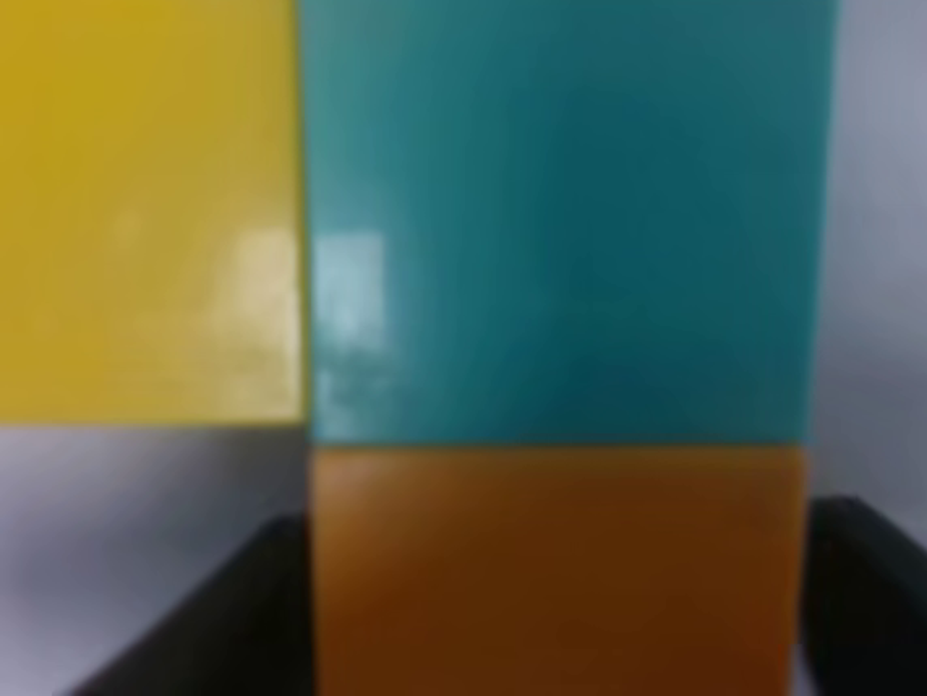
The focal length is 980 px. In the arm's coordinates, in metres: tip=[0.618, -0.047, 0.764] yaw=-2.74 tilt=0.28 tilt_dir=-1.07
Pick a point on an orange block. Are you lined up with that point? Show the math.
Orange block: pixel (559, 567)
Going straight down, the gripper lands at: (542, 554)
Offset right in the image ≈ 0.000 m
Offset up in the image ≈ 0.009 m
Image right, in the arm's axes = (cos(yaw), sin(yaw)) = (cos(-2.74), sin(-2.74)) = (-0.920, -0.391)
Image up, in the arm's axes = (-sin(yaw), cos(yaw)) = (0.391, -0.920)
Move = offset right * image right + offset up * image up = 0.000 * (-0.920, -0.391) + 0.009 * (0.391, -0.920) = (0.004, -0.008) m
Target = tip + move = (0.618, -0.047) + (0.004, -0.008) = (0.622, -0.055) m
Length of the move = sqrt(0.004^2 + (-0.008)^2) = 0.009 m
Lined up (within 0.02 m)? 0.009 < 0.02, so yes
